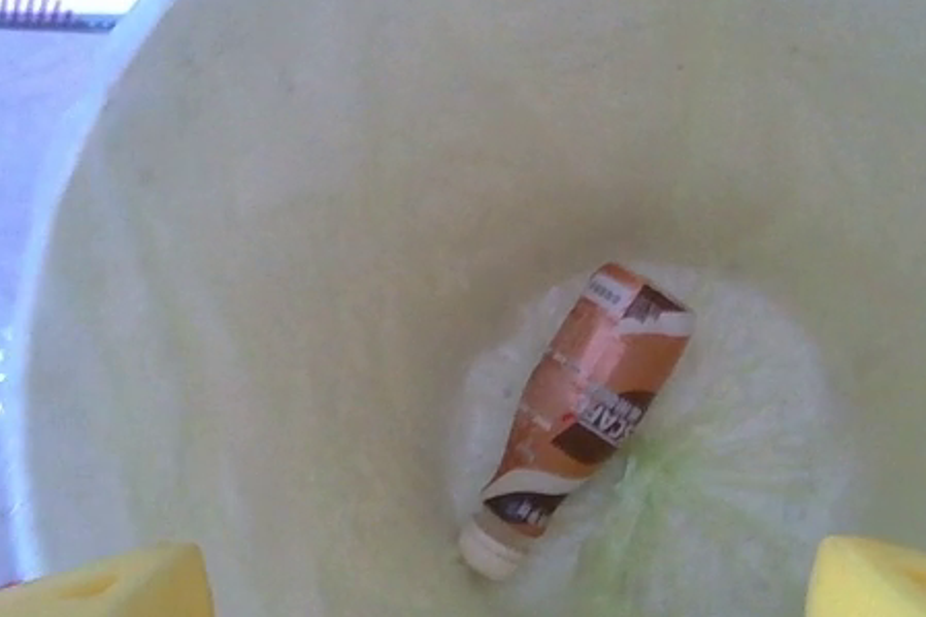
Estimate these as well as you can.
<question>From the camera's perspective, if the gripper moves sideways to knock the orange-brown labelled bottle seen at (615, 351) aside, is the gripper side farthest from the orange-brown labelled bottle seen at (615, 351) its right or left?</question>
<answer>left</answer>
<question>In a per-half count of items, which half's total, right or left, does the orange-brown labelled bottle seen at (615, 351) add to?</question>
<answer>right</answer>
